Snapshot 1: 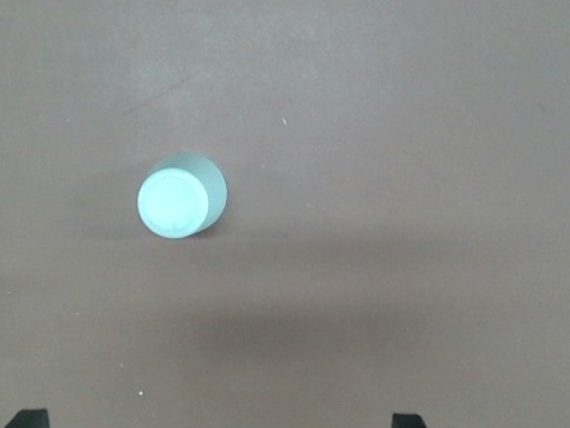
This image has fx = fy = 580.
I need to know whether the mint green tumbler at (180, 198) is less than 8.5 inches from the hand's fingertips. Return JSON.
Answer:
{"result": false}
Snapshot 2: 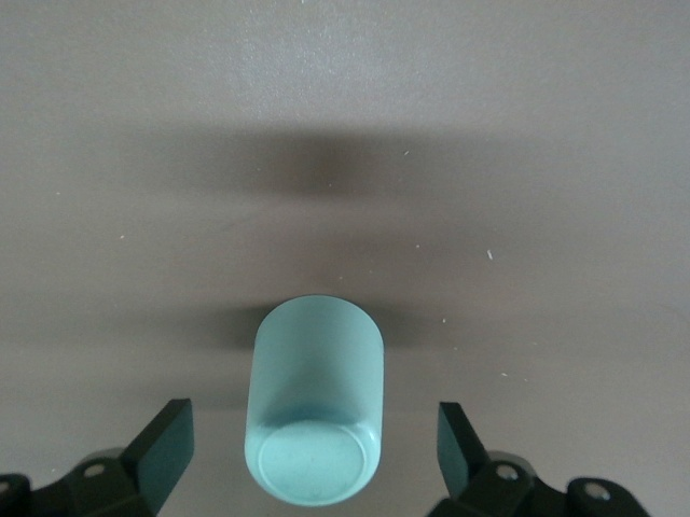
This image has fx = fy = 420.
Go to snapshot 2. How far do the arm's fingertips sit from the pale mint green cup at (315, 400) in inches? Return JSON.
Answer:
{"result_in": 0.2}
